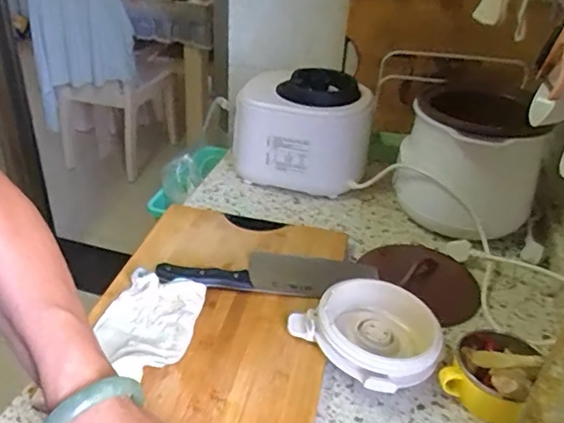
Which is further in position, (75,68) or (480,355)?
(75,68)

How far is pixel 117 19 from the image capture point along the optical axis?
83.73 inches

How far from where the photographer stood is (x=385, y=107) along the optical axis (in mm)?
1181

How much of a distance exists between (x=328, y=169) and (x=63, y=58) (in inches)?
68.97

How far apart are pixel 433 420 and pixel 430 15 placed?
72.6cm

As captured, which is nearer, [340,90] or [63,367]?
[63,367]

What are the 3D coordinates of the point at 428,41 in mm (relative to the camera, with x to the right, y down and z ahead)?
(265, -309, 991)

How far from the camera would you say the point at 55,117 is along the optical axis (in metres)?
2.327

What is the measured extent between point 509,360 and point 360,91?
0.519m

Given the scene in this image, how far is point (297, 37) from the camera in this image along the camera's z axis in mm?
1146

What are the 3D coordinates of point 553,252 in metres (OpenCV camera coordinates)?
(0.400, 0.060, 0.817)

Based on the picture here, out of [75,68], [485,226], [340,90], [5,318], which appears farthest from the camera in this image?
[75,68]

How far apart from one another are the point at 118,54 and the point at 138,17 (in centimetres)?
40.2

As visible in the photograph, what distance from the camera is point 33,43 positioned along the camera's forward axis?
2263 mm

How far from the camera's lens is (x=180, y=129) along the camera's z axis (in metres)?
2.820

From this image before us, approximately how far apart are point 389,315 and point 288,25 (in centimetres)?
71.7

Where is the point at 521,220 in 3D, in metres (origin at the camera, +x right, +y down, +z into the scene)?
(0.390, 0.014, 0.901)

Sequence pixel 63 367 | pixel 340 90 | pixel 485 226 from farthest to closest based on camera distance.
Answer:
pixel 340 90
pixel 485 226
pixel 63 367

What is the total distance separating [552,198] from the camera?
863mm

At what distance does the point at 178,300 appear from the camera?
66.7cm

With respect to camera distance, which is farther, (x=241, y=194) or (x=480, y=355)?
(x=241, y=194)

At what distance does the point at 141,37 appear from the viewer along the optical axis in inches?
96.88

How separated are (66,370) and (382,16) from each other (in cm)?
94.1
